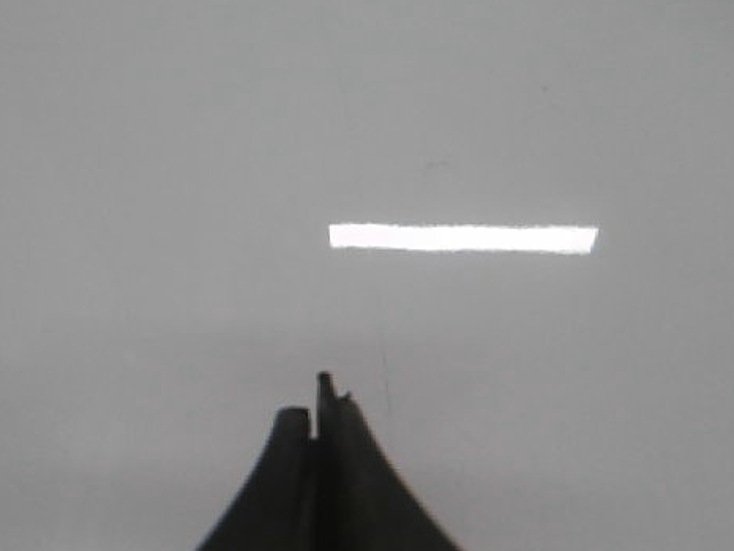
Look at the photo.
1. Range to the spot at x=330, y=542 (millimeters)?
approx. 93 mm
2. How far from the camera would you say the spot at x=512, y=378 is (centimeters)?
approx. 32.1 cm
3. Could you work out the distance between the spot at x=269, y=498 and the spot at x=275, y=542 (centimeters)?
approx. 0.9 cm
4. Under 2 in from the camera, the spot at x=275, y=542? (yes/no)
no
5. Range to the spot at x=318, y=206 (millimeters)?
approx. 326 mm
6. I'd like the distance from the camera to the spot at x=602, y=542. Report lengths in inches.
approx. 12.5 in
